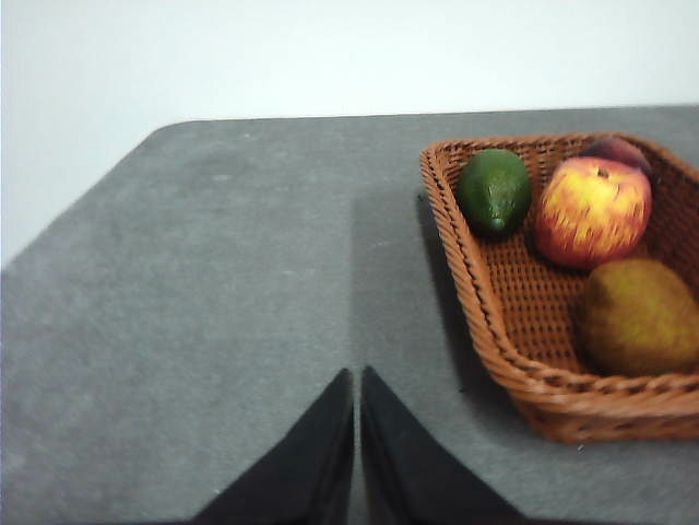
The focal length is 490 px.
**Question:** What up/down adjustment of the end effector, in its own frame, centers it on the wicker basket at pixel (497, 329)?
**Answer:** 0.036 m down.

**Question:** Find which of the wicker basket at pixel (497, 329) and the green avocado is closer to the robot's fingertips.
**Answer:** wicker basket

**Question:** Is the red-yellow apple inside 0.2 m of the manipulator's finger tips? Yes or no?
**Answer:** No.

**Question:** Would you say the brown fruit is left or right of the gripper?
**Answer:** right

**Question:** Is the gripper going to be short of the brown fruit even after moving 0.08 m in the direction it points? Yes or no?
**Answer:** Yes.

